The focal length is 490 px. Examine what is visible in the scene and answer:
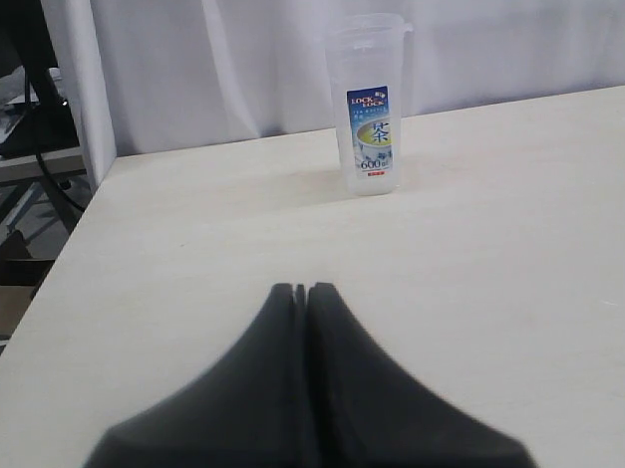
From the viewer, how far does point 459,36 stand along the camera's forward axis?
2.035 feet

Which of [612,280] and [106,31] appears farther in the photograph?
[106,31]

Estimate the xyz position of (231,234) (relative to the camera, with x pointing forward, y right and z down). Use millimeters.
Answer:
(490, -81, 0)

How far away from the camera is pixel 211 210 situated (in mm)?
534

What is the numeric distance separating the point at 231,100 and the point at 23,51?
0.327m

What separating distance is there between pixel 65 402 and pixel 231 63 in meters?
0.427

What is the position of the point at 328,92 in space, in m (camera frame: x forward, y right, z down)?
(0.643, 0.021, -0.188)

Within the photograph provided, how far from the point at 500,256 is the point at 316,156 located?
0.273m

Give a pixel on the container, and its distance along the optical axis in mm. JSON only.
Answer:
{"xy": [372, 114], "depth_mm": 466}

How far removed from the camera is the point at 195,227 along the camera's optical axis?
0.510 m

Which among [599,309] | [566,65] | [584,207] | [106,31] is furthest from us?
[566,65]

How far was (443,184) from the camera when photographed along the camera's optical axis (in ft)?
1.705

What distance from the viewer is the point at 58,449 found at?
1.040ft

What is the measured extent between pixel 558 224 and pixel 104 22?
0.537 meters

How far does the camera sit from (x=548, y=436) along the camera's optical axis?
28.5cm

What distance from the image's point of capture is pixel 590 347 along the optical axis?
0.331 m

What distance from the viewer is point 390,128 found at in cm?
47.7

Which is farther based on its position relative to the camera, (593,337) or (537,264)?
(537,264)
